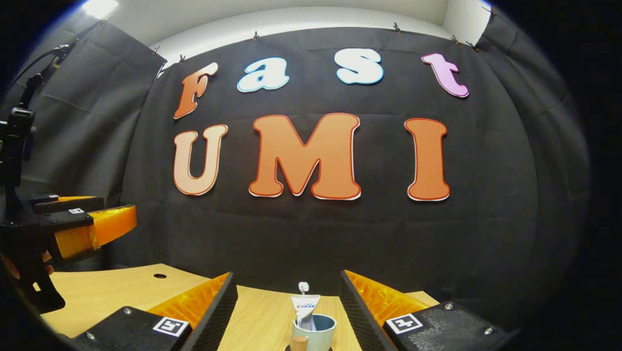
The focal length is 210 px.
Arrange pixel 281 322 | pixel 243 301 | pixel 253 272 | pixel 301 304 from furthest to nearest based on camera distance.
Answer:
pixel 253 272, pixel 243 301, pixel 281 322, pixel 301 304

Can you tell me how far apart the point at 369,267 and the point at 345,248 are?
0.369 feet

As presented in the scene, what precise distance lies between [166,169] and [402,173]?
97.1cm

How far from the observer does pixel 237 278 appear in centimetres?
62.6

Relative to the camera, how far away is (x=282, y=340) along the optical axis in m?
0.293

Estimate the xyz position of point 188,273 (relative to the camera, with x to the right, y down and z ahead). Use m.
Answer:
(-0.508, 0.469, 0.654)

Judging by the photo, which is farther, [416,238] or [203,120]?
[203,120]

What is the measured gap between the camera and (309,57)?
730mm

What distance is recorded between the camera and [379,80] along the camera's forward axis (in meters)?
0.656

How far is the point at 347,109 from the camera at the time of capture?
0.656 metres

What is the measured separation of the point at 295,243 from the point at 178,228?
51.8cm

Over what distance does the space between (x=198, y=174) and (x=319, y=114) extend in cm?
53.5

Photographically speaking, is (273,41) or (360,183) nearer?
(360,183)

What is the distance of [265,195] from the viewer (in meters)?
0.655

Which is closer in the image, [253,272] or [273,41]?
[253,272]

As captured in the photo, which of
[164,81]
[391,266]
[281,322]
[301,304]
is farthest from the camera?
[164,81]

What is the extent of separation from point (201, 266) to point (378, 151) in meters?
0.821

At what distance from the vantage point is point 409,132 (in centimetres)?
60.9

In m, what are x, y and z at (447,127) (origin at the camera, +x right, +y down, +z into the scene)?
(0.491, -0.197, 0.586)

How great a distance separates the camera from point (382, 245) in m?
0.577

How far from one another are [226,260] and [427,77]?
3.691 feet

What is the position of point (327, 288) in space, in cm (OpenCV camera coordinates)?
(6.7, 41.6, 57.8)

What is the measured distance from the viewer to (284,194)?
649mm
